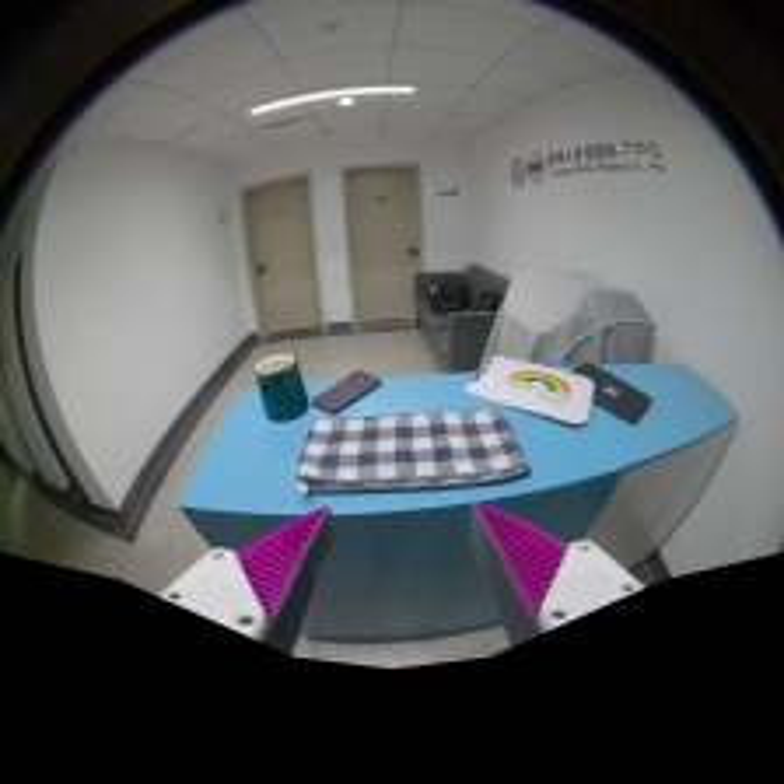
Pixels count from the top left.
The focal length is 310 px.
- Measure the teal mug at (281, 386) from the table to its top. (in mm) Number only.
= 114
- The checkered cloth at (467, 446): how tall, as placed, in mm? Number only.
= 25
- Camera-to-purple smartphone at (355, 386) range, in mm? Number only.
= 718
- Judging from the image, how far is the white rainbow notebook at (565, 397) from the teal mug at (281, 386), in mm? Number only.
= 618
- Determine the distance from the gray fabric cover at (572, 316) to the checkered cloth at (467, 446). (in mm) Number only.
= 765
